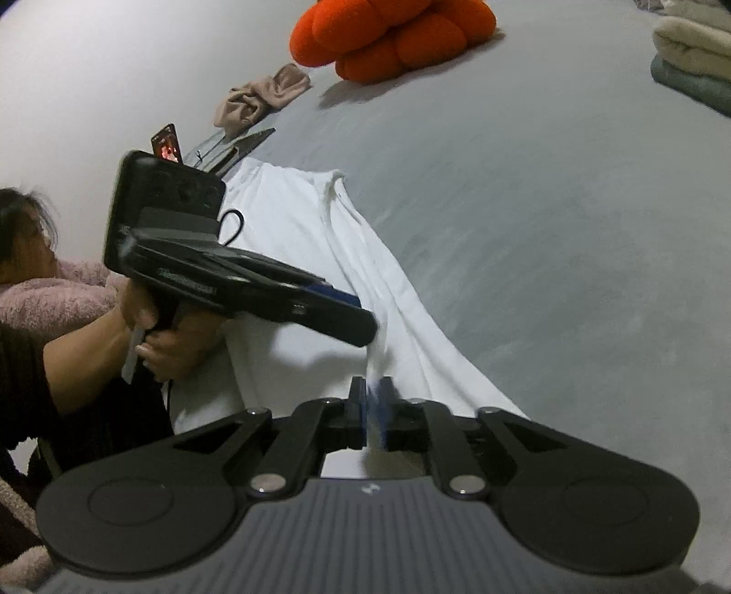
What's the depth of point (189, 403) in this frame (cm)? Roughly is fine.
25 cm

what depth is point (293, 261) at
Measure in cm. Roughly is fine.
29 cm

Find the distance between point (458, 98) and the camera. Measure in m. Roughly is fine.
0.35 m

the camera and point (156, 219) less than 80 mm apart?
no

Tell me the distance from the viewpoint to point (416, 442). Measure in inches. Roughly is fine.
4 in

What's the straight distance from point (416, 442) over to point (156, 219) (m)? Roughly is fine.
0.20 m

